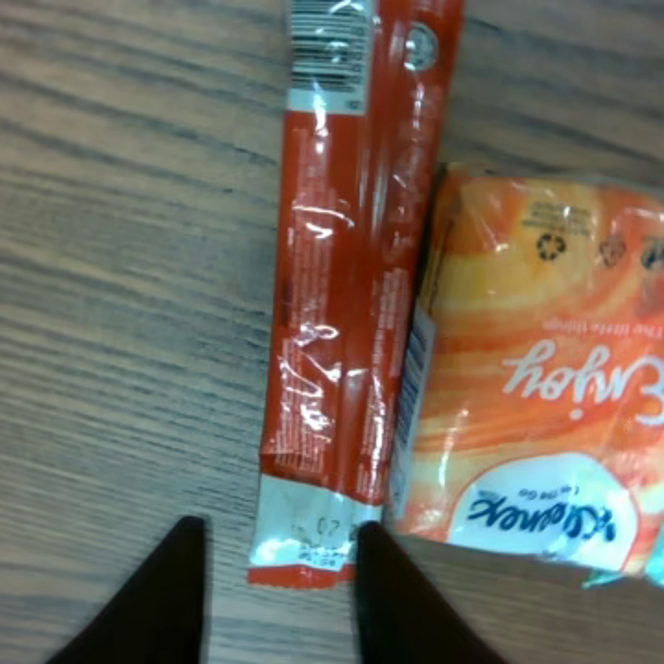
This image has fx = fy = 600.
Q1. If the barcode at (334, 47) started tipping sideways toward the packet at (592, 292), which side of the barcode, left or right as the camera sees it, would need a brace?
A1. Right.

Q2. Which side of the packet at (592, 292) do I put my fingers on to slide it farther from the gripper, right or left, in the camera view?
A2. Left.

